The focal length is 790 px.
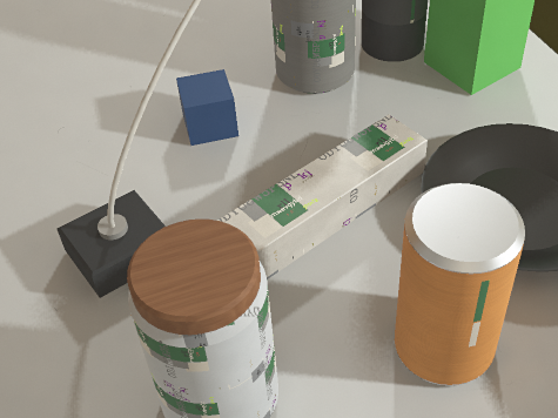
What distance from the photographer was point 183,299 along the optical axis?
39.2 cm

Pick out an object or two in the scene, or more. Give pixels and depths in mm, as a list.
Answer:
- jar (313, 1): 628 mm
- cube (208, 107): 640 mm

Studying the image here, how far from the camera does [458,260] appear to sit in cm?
41.1

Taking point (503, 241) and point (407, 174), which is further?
point (407, 174)

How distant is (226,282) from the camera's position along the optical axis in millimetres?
398

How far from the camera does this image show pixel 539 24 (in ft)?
5.802

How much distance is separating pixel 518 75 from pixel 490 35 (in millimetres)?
73

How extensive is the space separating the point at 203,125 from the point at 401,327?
0.843 ft

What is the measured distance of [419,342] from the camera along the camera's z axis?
0.472 m

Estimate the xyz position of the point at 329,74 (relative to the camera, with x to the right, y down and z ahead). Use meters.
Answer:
(0.044, -0.116, 0.683)

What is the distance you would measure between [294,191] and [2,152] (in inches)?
10.27

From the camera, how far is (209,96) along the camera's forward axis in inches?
25.32

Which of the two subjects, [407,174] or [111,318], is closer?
[111,318]

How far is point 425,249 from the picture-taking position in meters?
0.419

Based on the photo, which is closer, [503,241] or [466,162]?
[503,241]

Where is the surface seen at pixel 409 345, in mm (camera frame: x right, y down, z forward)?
(80, 84, 485)

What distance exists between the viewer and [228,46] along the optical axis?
2.487 ft

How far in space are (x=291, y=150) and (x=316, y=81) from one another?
0.073 metres
